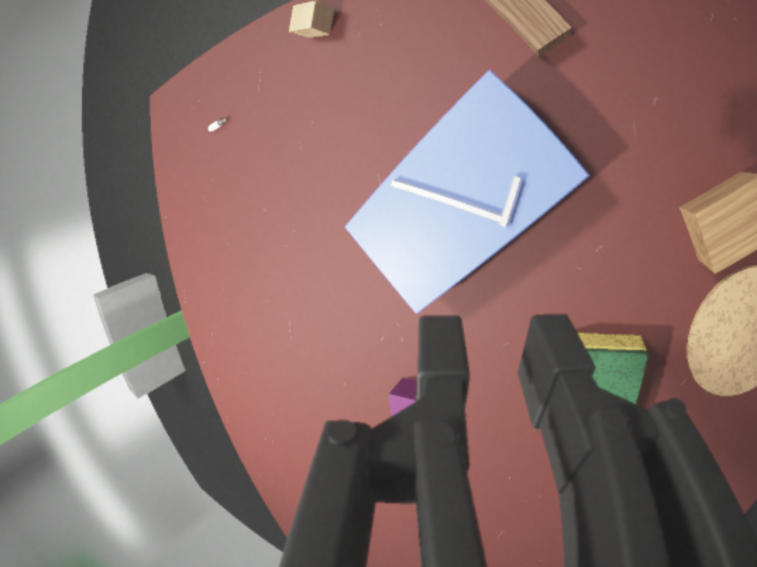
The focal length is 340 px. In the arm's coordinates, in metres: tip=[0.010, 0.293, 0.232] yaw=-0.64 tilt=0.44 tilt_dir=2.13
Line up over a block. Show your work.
Block: pixel (730, 220)
Where the gripper would land: (538, 234)
Offset right in the image ≈ 0.117 m
Offset up in the image ≈ 0.031 m
Image right, in the arm's axes = (cos(yaw), sin(yaw)) = (cos(-0.64), sin(-0.64)) = (0.802, -0.597)
Image up, in the arm's axes = (-sin(yaw), cos(yaw)) = (0.597, 0.802)
Move = offset right × image right + offset up × image up = 0.117 × (0.802, -0.597) + 0.031 × (0.597, 0.802) = (0.112, -0.045) m
Goal = tip + move = (0.010, 0.293) + (0.112, -0.045) = (0.122, 0.248) m
Distance to move = √(0.112² + (-0.045)²) = 0.121 m
Lined up to begin with (within 0.02 m)? 0.121 ≥ 0.02, so no
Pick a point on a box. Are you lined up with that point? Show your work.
Box: pixel (468, 172)
Where the gripper would land: (538, 234)
Offset right in the image ≈ -0.039 m
Offset up in the image ≈ 0.037 m
Image right, in the arm's axes = (cos(yaw), sin(yaw)) = (cos(-0.64), sin(-0.64)) = (0.802, -0.597)
Image up, in the arm's axes = (-sin(yaw), cos(yaw)) = (0.597, 0.802)
Move = offset right × image right + offset up × image up = -0.039 × (0.802, -0.597) + 0.037 × (0.597, 0.802) = (-0.009, 0.053) m
Goal = tip + move = (0.010, 0.293) + (-0.009, 0.053) = (0.001, 0.346) m
Distance to move = √((-0.009)² + 0.053²) = 0.054 m
Lined up (within 0.02 m)? 0.054 ≥ 0.02, so no
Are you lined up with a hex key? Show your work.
Hex key: pixel (465, 205)
Where the gripper would land: (538, 234)
Offset right in the image ≈ -0.039 m
Offset up in the image ≈ 0.020 m
Image right, in the arm's axes = (cos(yaw), sin(yaw)) = (cos(-0.64), sin(-0.64)) = (0.802, -0.597)
Image up, in the arm's axes = (-sin(yaw), cos(yaw)) = (0.597, 0.802)
Move = offset right × image right + offset up × image up = -0.039 × (0.802, -0.597) + 0.020 × (0.597, 0.802) = (-0.019, 0.039) m
Goal = tip + move = (0.010, 0.293) + (-0.019, 0.039) = (-0.009, 0.332) m
Distance to move = √((-0.019)² + 0.039²) = 0.043 m
Lined up (within 0.02 m)? 0.043 ≥ 0.02, so no
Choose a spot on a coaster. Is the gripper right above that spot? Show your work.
Coaster: pixel (742, 330)
Where the gripper would land: (538, 234)
Offset right in the image ≈ 0.165 m
Offset up in the image ≈ -0.043 m
Image right, in the arm's axes = (cos(yaw), sin(yaw)) = (cos(-0.64), sin(-0.64)) = (0.802, -0.597)
Image up, in the arm's axes = (-sin(yaw), cos(yaw)) = (0.597, 0.802)
Move = offset right × image right + offset up × image up = 0.165 × (0.802, -0.597) + (-0.043) × (0.597, 0.802) = (0.107, -0.133) m
Goal = tip + move = (0.010, 0.293) + (0.107, -0.133) = (0.117, 0.160) m
Distance to move = √(0.107² + (-0.133)²) = 0.171 m
Lined up (within 0.02 m)? 0.171 ≥ 0.02, so no
